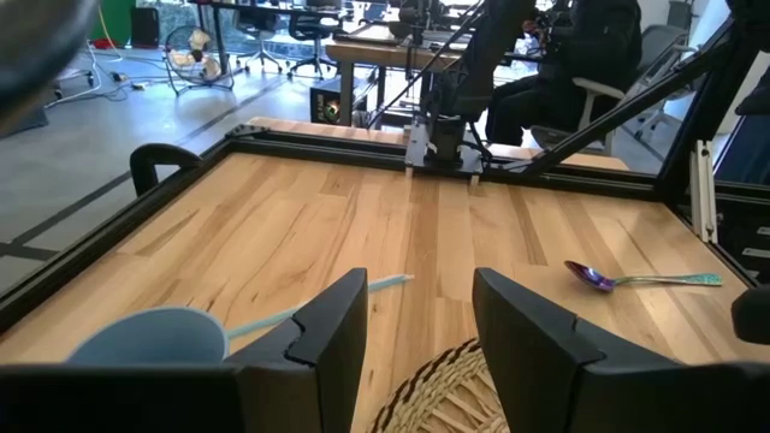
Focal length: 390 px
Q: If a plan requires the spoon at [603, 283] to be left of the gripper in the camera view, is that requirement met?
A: No.
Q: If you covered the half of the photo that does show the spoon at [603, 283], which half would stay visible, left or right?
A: Left.
